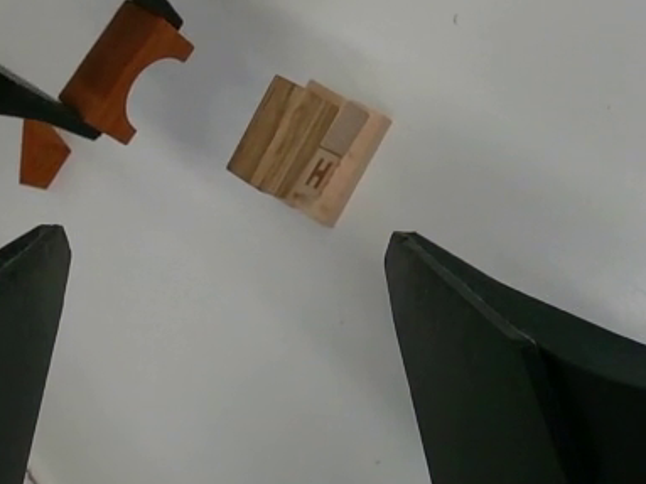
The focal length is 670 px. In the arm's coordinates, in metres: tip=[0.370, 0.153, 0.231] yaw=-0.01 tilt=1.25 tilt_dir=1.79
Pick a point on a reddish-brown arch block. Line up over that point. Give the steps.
Reddish-brown arch block: pixel (137, 39)
Spot straight below the gripper: (490, 320)
Error right in the image ≈ -0.103 m
Error up in the image ≈ 0.122 m
Image right, in the arm's axes = (cos(yaw), sin(yaw)) = (cos(-0.01), sin(-0.01)) = (1.000, -0.010)
Image up, in the arm's axes = (-sin(yaw), cos(yaw)) = (0.010, 1.000)
Move = error right * image right + error up * image up = -0.103 * (1.000, -0.010) + 0.122 * (0.010, 1.000) = (-0.102, 0.123) m
Target = tip + move = (0.370, 0.153) + (-0.102, 0.123) = (0.268, 0.276) m
Distance to move = sqrt((-0.102)^2 + 0.123^2) = 0.160 m
Lined up already (within 0.02 m)? 0.160 >= 0.02, so no
